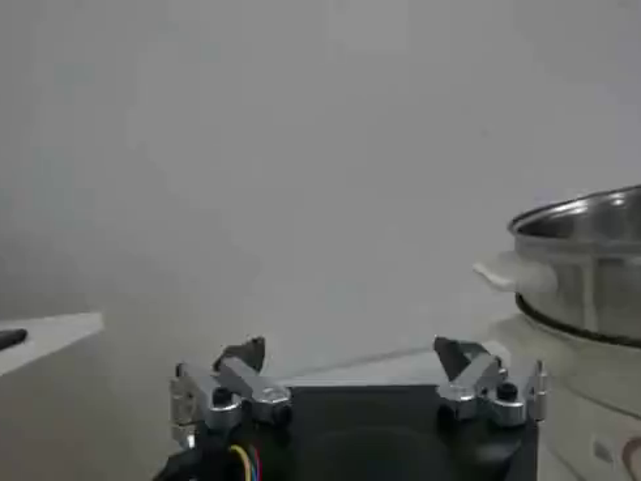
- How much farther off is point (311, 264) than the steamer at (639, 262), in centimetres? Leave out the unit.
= 46.3
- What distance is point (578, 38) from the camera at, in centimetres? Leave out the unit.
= 64.1
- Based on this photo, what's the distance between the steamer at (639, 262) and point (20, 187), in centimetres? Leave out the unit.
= 89.2
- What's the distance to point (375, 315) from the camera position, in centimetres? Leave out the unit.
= 73.1
